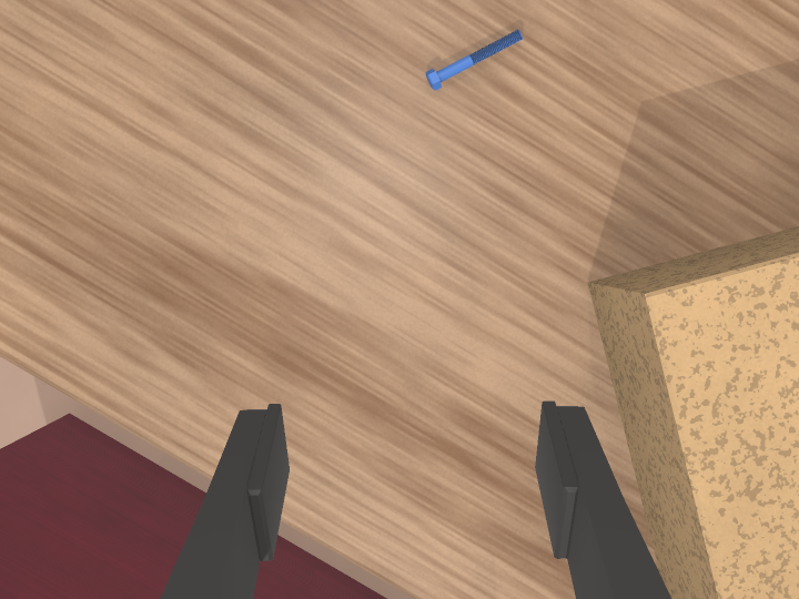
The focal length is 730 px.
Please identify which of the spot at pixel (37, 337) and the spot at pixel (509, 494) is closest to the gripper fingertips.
the spot at pixel (509, 494)
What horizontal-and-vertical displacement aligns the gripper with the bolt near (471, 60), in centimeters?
1.6 cm right, then 2.2 cm up
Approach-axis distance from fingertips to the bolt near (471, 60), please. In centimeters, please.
11.7 cm
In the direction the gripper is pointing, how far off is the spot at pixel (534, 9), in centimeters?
12.7 cm
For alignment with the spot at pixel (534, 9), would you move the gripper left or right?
right
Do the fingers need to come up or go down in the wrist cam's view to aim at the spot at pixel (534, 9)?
up
